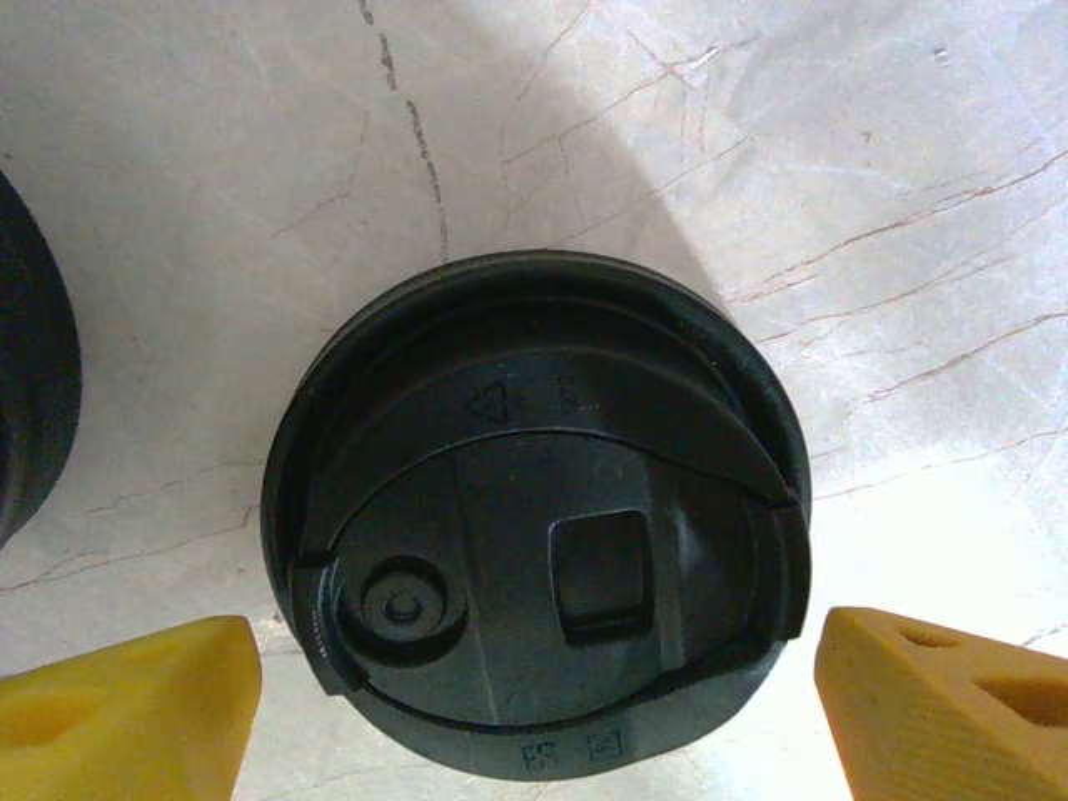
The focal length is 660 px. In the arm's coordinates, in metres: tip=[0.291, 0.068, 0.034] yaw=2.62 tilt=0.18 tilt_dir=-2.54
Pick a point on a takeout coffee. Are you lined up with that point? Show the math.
Takeout coffee: at (534, 534)
Going straight down, the gripper lands at: (534, 636)
Gap right in the picture ≈ -0.001 m
Gap up in the picture ≈ 0.017 m
Picture right, in the arm's axes = (cos(yaw), sin(yaw)) = (cos(2.62), sin(2.62)) = (-0.867, 0.498)
Picture up, in the arm's axes = (-sin(yaw), cos(yaw)) = (-0.498, -0.867)
Move = gap right · picture right + gap up · picture up = -0.001 · (-0.867, 0.498) + 0.017 · (-0.498, -0.867) = (-0.008, -0.015) m
Target = tip + move = (0.291, 0.068) + (-0.008, -0.015) = (0.283, 0.053) m
Length of the move = √((-0.008)² + (-0.015)²) = 0.017 m
Lined up (within 0.02 m)? 0.017 < 0.02, so yes
